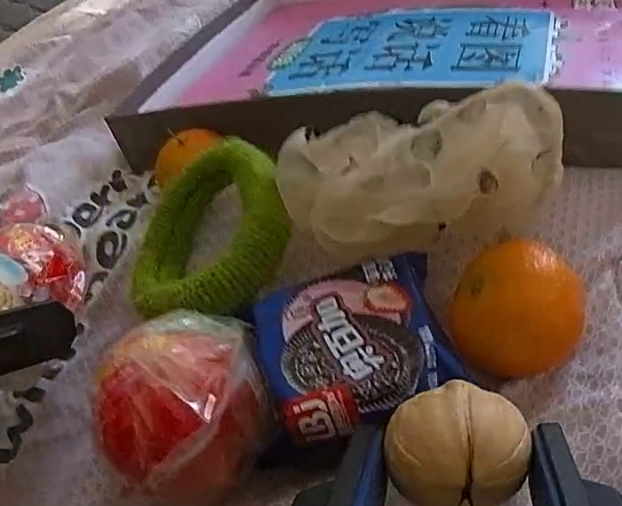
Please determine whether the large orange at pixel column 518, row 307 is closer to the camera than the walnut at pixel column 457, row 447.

No

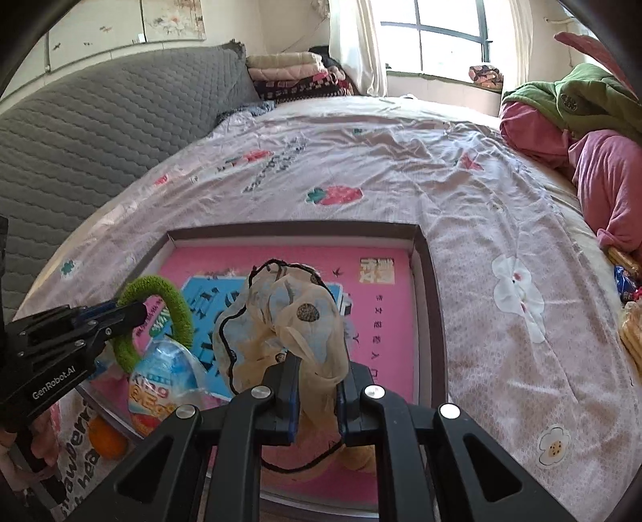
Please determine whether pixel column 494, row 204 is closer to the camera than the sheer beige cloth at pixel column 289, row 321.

No

